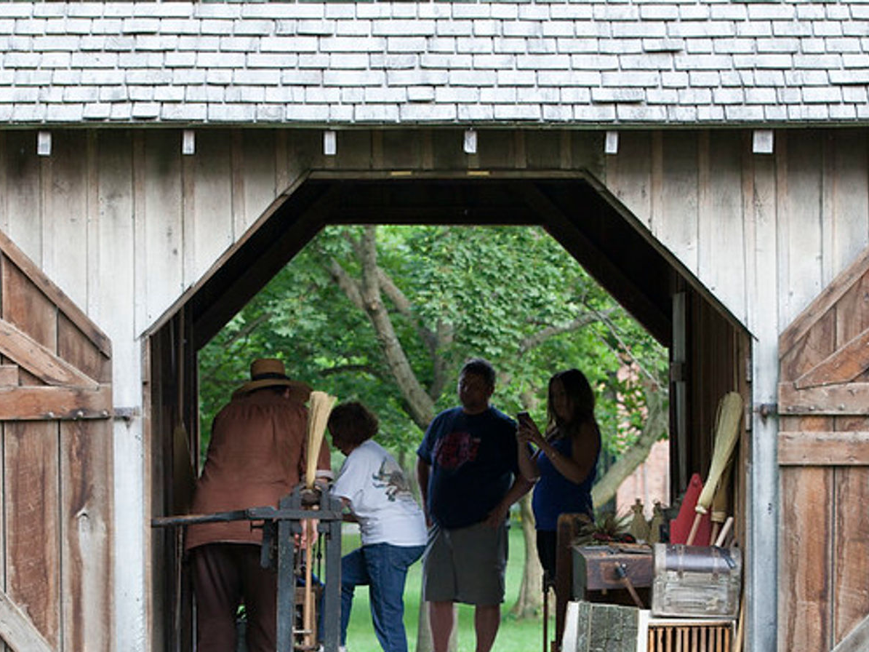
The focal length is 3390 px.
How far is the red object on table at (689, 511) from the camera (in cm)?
1779.7
